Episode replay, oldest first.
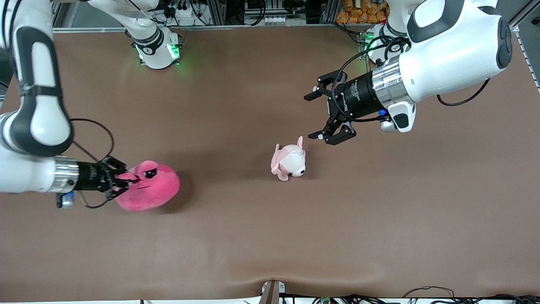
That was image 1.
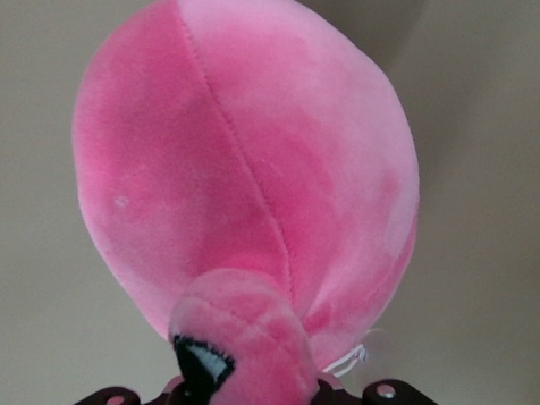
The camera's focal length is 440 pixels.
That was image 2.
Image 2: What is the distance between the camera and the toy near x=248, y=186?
141 mm, roughly.
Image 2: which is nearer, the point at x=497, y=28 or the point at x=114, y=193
Going with the point at x=114, y=193.
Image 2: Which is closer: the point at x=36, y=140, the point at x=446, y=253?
the point at x=36, y=140
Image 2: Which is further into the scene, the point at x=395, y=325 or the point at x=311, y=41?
That's the point at x=395, y=325.
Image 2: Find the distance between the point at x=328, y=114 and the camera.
The point at x=328, y=114 sits about 155 mm away.
